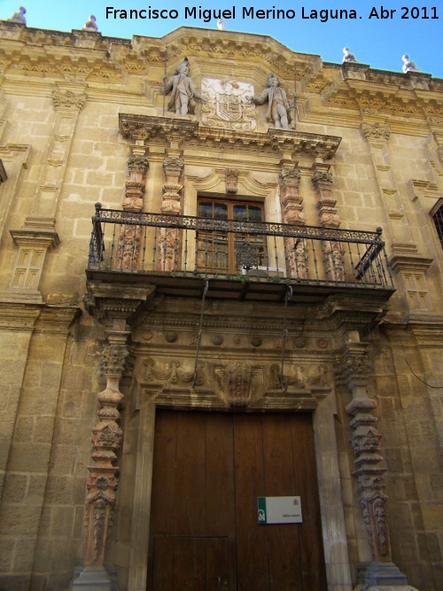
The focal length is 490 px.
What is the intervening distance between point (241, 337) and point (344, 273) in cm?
187

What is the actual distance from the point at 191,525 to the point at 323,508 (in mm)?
1626

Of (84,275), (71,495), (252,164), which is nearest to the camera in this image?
(71,495)

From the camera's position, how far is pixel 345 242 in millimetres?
7242

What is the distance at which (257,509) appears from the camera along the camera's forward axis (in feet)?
19.8

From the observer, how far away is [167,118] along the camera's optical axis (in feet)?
27.5

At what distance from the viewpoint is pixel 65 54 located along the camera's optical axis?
8977 millimetres

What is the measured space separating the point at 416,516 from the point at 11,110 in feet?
29.3

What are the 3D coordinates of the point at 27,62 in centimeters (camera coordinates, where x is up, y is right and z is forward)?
(430, -359, 900)

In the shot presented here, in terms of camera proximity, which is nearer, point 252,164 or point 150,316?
point 150,316

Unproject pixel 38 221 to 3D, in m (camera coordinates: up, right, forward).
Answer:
(1.10, -2.73, 7.28)

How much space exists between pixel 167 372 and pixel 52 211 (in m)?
3.13

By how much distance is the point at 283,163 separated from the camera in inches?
338

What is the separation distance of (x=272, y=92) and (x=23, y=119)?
456cm

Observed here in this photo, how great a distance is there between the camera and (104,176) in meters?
8.05

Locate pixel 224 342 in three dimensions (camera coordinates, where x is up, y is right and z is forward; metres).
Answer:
(-0.65, 0.04, 6.72)

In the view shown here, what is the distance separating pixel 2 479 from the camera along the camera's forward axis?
554cm

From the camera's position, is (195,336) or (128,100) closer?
(195,336)

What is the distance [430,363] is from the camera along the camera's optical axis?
22.9 ft

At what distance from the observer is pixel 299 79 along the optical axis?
9875 mm

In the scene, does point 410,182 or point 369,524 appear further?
point 410,182

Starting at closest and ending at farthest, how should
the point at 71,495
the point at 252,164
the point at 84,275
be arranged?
the point at 71,495
the point at 84,275
the point at 252,164

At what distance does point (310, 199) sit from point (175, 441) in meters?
4.57
